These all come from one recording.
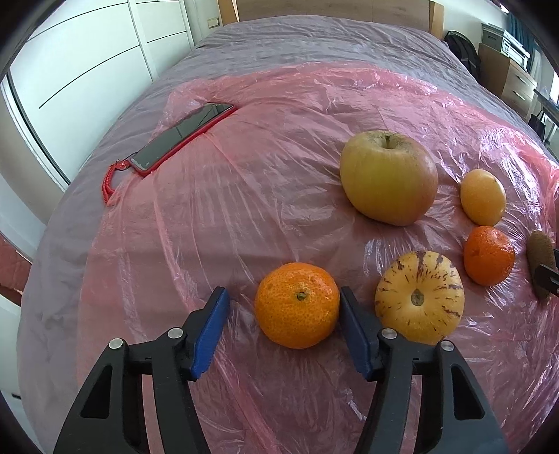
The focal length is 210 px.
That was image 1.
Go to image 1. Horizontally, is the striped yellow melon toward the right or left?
Right
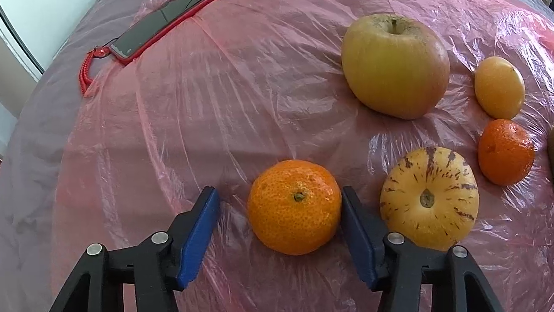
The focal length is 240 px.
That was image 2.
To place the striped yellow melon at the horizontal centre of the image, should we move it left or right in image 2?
Left
